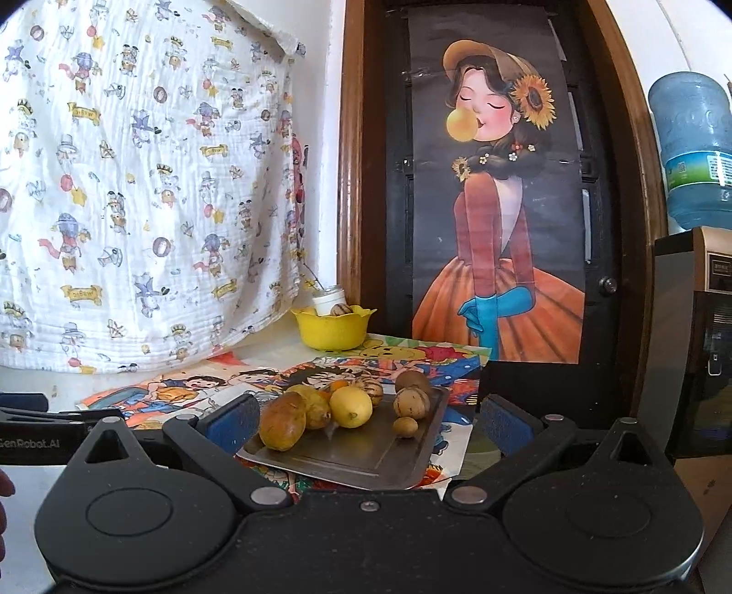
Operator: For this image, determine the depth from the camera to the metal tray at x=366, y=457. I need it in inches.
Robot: 13.7
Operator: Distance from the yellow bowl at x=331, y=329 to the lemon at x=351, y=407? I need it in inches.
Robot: 16.3
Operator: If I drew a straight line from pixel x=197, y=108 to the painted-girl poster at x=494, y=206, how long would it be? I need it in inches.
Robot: 36.2
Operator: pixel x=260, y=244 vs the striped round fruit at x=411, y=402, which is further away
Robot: pixel x=260, y=244
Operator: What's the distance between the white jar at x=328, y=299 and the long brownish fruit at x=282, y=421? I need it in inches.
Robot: 20.1
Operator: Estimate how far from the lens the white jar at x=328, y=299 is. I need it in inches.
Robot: 33.0
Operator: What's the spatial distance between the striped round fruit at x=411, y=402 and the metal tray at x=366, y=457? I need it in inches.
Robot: 4.5
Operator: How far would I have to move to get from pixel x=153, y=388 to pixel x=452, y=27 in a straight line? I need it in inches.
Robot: 61.1
